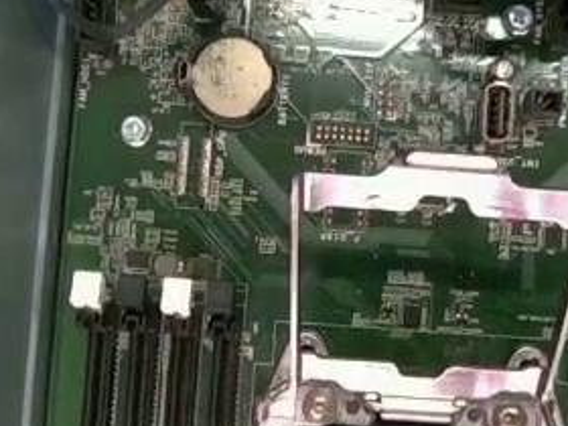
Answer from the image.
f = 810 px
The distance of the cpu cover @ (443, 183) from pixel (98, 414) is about 0.104 metres.
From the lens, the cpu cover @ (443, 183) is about 0.153 metres away.
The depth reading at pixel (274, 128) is 0.206 metres.
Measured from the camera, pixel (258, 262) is 0.204 metres away.
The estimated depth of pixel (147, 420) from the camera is 0.200 metres.
